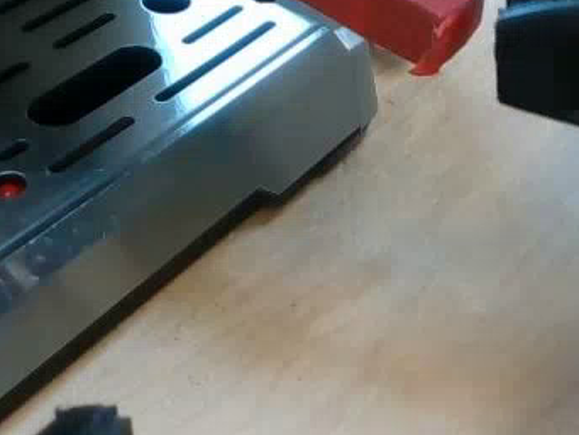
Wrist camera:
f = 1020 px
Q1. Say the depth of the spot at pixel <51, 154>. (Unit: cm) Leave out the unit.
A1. 34.0

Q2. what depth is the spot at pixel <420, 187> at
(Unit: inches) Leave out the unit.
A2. 16.8

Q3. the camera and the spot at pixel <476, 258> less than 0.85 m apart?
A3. yes

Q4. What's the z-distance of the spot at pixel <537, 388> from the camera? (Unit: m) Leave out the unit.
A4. 0.352

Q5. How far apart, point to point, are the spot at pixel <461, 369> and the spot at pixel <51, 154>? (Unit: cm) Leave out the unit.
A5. 15.6

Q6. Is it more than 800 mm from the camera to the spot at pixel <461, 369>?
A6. no

